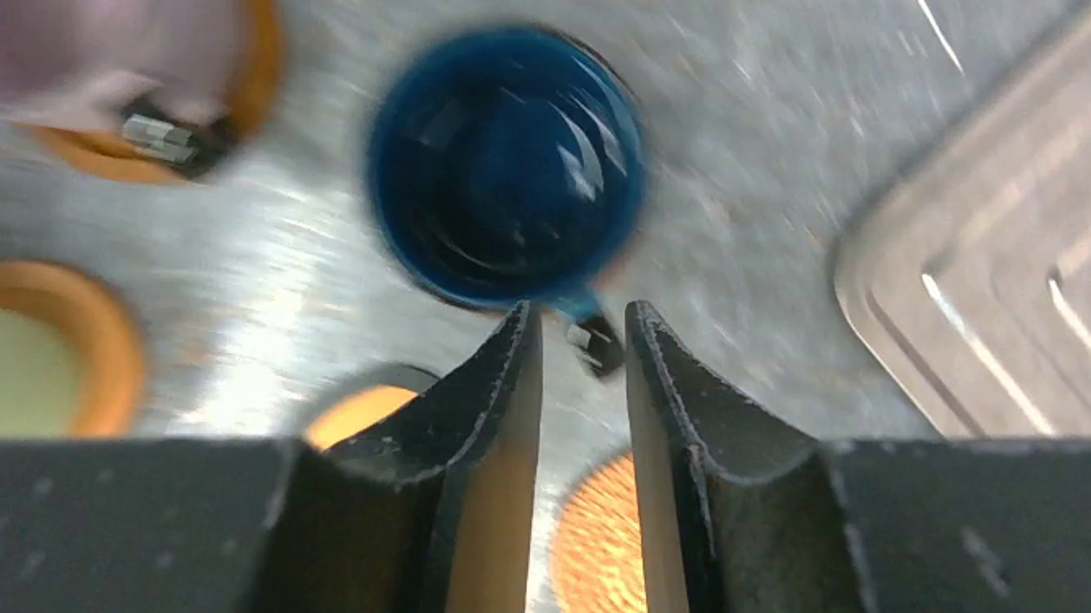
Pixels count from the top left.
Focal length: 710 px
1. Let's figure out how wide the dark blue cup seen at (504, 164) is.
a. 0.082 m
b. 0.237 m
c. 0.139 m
a
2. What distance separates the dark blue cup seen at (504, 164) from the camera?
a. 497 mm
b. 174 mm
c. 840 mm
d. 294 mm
d
